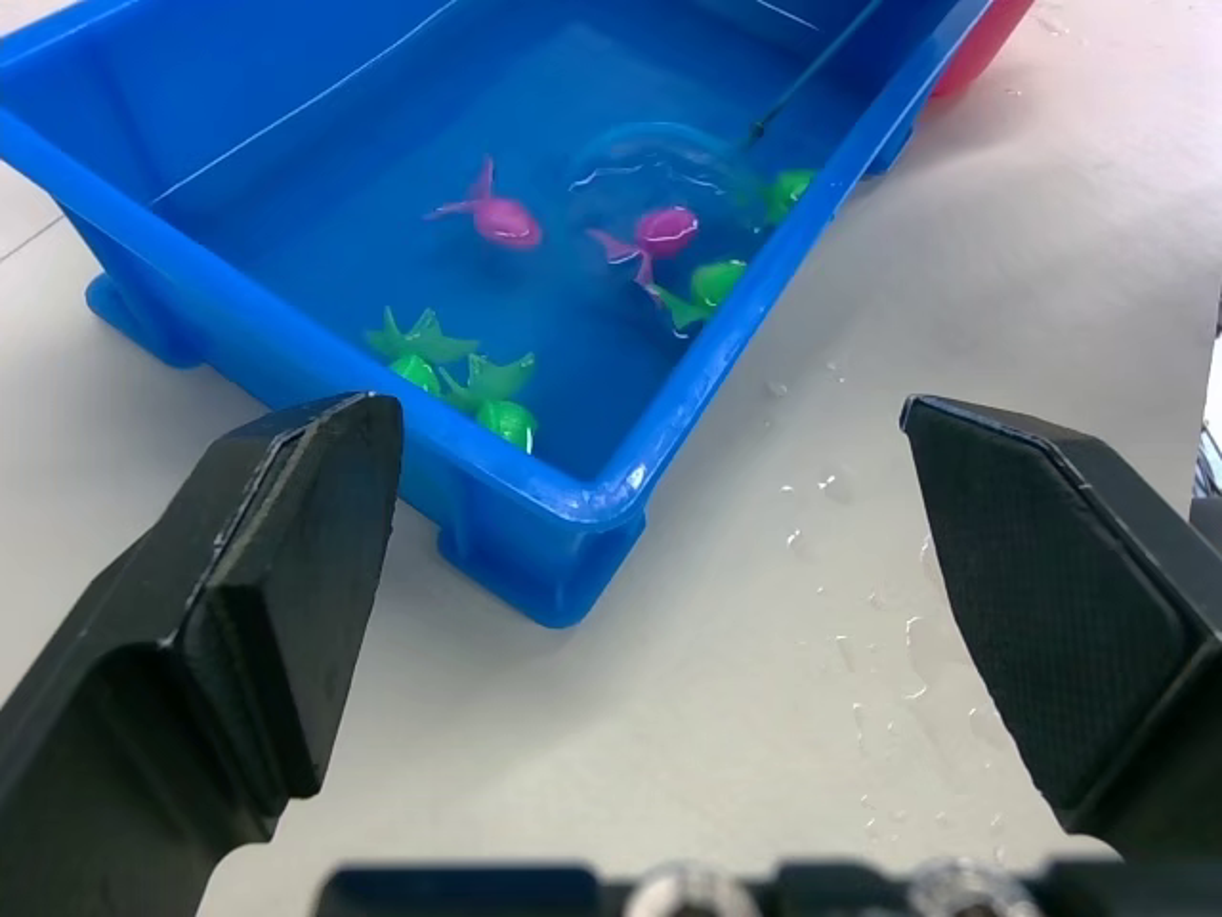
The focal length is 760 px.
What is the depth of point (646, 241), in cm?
25.6
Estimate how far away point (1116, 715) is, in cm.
6.3
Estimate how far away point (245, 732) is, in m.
0.061
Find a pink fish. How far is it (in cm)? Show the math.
Location: (663, 234)
Endpoints: (608, 260), (694, 235)
Apparent size = sqrt((694 - 608)^2 + (260 - 235)^2) = 90 px
Physical size ≈ 3.2 cm
Depth = focal length * physical size / apparent size = 760 * 3.2 / 90 = 27.0 cm
